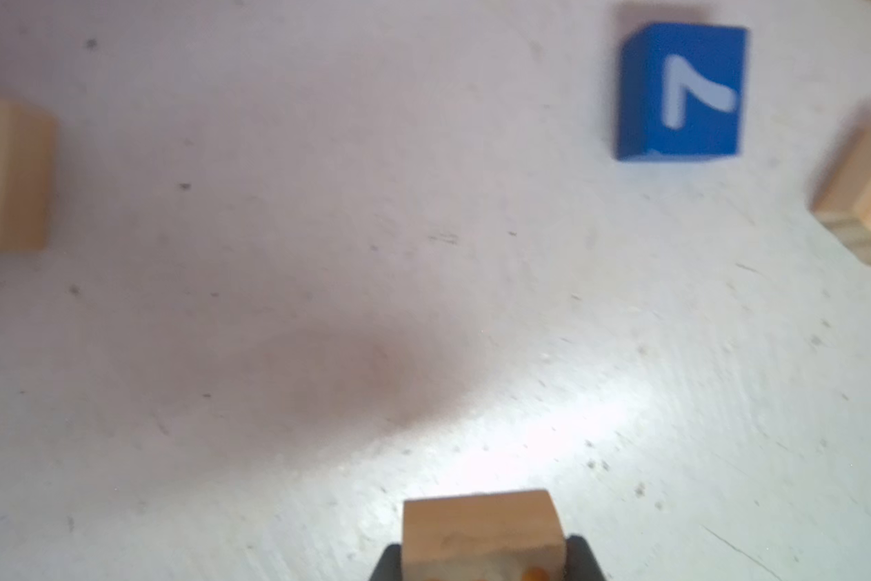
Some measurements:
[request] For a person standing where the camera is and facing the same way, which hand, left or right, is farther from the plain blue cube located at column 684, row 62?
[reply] left
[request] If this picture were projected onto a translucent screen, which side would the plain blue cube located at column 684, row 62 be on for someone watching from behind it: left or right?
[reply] left
